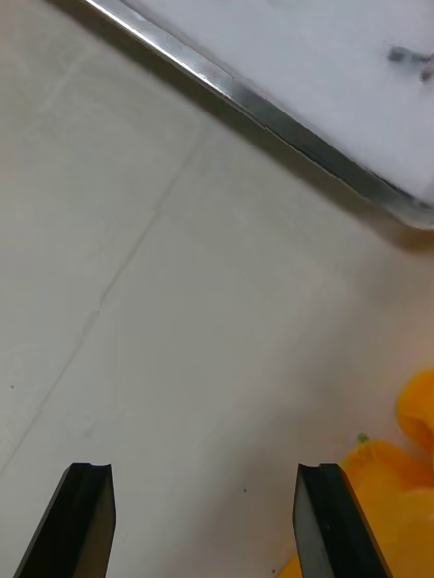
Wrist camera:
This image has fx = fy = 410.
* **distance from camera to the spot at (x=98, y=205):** 25.6 cm
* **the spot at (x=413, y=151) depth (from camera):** 25.1 cm
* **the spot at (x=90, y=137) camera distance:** 25.4 cm
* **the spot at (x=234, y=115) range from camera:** 25.1 cm
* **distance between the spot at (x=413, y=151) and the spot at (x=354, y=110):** 4.4 cm
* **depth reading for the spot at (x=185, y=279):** 25.8 cm
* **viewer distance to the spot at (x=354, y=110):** 24.9 cm
